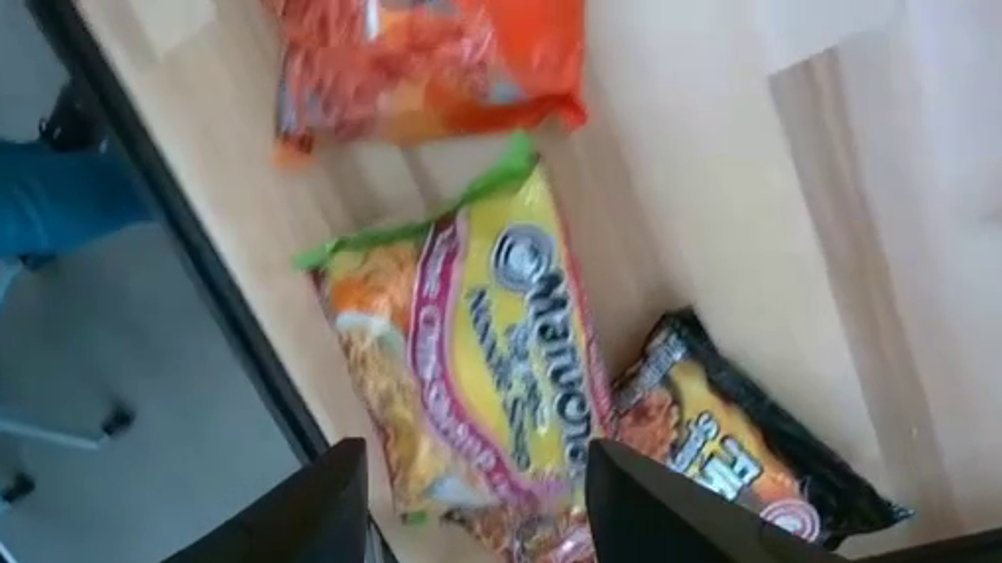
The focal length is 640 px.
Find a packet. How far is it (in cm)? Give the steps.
Pixel: (406, 69)
Endpoints: (281, 81), (581, 76)
Size in the image = √((581 − 281)² + (81 − 76)²) = 300 px
Physical size ≈ 10.4 cm
Depth = focal length × physical size ÷ size in the image = 640 × 10.4 ÷ 300 = 22.2 cm
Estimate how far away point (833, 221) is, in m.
0.239
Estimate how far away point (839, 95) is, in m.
0.223
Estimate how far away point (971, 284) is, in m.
0.237
